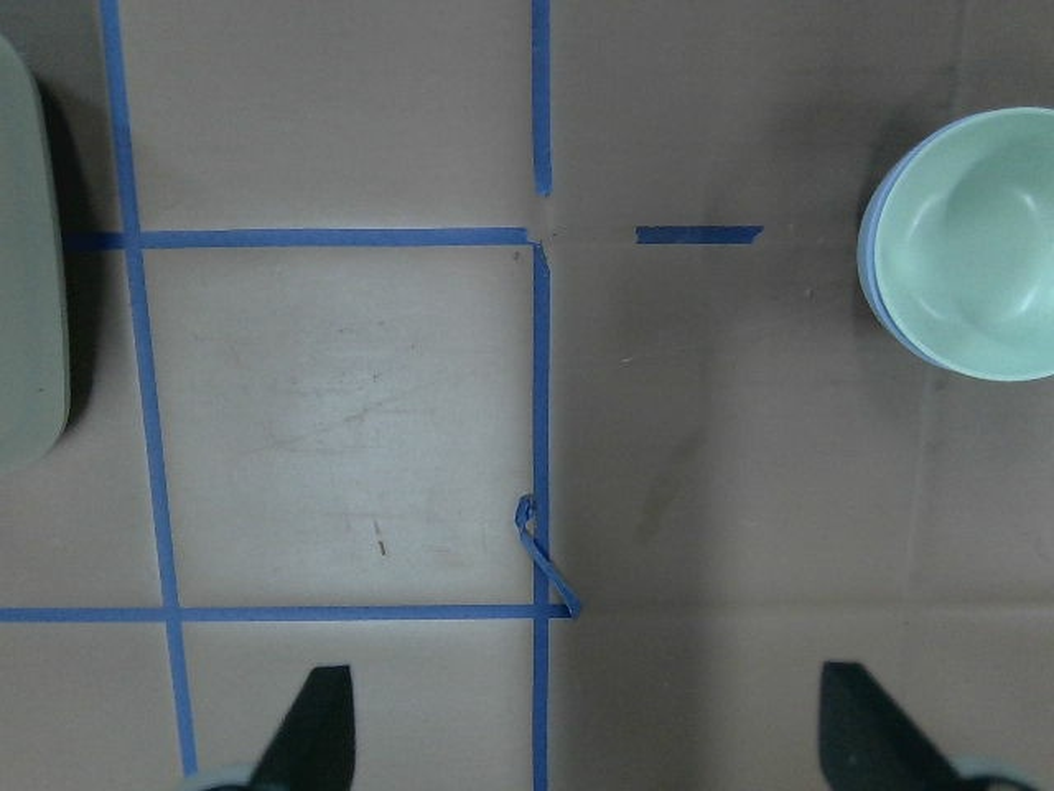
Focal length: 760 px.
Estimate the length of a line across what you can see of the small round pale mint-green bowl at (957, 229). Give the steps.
Actual size: about 12.7 cm
Edges: (956, 122), (956, 369)
Size in pixels = 369 - 122 = 247 px
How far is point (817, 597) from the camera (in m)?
0.495
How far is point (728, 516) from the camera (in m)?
0.483
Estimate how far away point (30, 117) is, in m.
0.408
